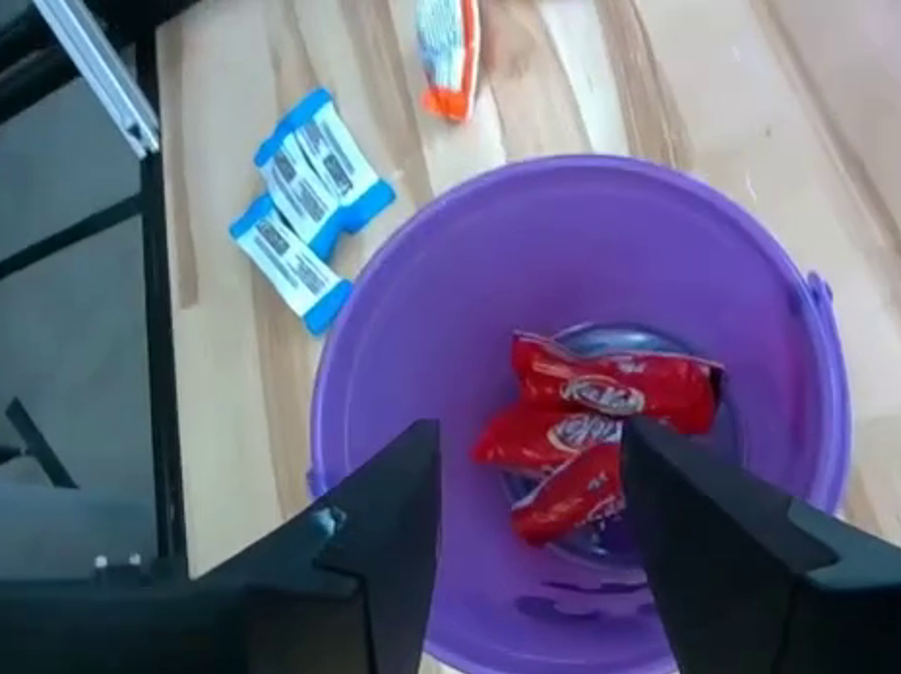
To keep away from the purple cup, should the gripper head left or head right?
left
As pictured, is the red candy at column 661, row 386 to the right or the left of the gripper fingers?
right
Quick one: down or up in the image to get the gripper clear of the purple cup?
down
